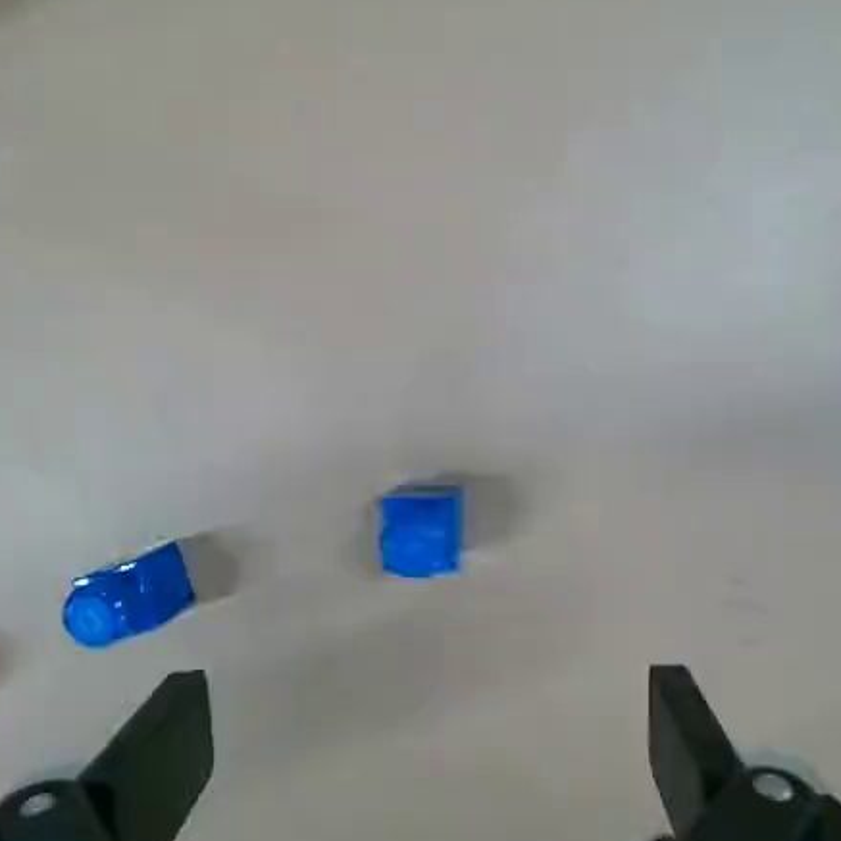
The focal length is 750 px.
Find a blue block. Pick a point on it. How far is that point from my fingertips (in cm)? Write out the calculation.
Where the fingertips would meet: pixel (437, 672), depth ~ 15.6 cm
Blue block: pixel (118, 601), depth ~ 31.5 cm
Forward = object depth - fingertip depth = 31.5 - 15.6 = 15.9 cm
Right of the fingertips ~ -14.4 cm
Down from the fingertips ~ 2.6 cm
Distance = sqrt(forward**2 + right**2 + down**2) = sqrt(15.9**2 + (-14.4)**2 + 2.6**2) = 21.6 cm
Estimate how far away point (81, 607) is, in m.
0.313
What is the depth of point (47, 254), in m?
0.371
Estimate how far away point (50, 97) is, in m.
0.370
